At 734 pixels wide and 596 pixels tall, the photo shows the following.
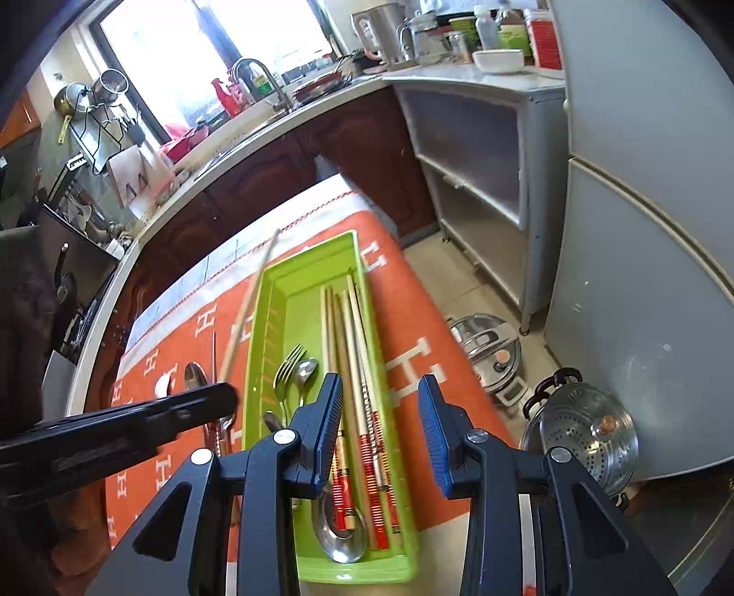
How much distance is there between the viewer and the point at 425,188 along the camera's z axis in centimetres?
108.7

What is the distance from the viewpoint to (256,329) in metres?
0.257

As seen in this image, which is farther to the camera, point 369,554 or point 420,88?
point 420,88

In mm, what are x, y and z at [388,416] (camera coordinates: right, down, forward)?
(6, 70, 185)

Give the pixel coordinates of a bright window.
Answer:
(220,50)

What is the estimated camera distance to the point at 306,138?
31.54 inches

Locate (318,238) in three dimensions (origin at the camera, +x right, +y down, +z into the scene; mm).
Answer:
(-89, -111, 390)

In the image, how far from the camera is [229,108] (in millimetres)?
988

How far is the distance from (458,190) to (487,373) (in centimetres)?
57.3

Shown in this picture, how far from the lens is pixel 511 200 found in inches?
21.72

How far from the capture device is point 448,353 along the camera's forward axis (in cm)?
22.3

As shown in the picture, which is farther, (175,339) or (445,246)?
(445,246)

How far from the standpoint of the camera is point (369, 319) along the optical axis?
8.39 inches

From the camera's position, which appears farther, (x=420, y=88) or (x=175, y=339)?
(x=420, y=88)

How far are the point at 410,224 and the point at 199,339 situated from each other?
1012 mm

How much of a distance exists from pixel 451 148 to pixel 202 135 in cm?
127.1

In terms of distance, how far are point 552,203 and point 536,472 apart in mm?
596

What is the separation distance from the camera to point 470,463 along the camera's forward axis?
7.1cm
